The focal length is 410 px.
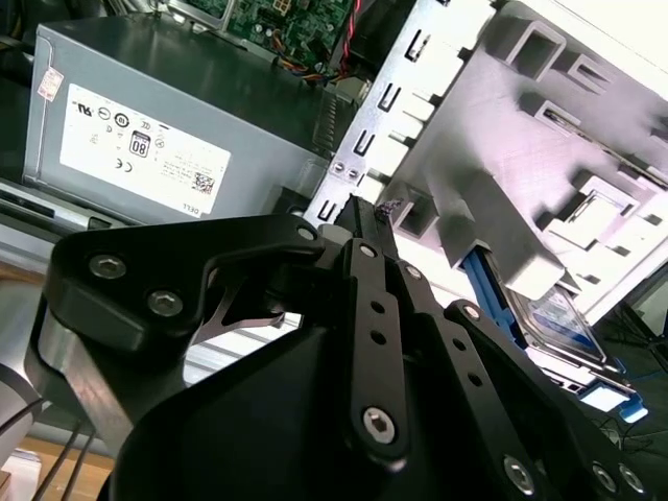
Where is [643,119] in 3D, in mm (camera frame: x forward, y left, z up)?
(333, -254, 105)

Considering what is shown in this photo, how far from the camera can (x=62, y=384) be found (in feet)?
0.26

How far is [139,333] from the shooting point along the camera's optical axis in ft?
0.22

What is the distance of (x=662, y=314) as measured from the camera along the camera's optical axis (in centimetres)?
132.0

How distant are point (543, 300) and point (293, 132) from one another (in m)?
0.25

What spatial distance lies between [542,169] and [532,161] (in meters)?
0.01

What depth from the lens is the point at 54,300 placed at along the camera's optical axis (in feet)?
0.23

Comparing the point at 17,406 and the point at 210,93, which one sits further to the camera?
the point at 17,406

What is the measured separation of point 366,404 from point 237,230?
0.181 feet

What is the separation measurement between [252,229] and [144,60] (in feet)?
0.47

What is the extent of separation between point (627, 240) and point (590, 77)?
0.610ft

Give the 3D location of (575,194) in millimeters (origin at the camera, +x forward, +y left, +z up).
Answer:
(372, -220, 48)

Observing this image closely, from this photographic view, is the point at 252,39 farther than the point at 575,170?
No

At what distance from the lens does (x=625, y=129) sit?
0.34 m

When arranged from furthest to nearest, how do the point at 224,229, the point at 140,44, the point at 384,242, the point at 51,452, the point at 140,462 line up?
1. the point at 51,452
2. the point at 140,44
3. the point at 384,242
4. the point at 224,229
5. the point at 140,462

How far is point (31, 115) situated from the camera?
19.3 centimetres

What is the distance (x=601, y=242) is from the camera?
393 millimetres

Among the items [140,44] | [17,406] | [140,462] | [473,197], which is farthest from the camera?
[17,406]

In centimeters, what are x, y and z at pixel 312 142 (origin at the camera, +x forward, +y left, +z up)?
(21.2, 1.0, 5.4)

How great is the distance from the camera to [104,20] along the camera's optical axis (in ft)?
0.71

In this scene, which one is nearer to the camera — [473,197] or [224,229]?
[224,229]

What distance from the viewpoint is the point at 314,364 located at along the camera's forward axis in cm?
7.8

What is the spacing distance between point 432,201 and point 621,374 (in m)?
0.19
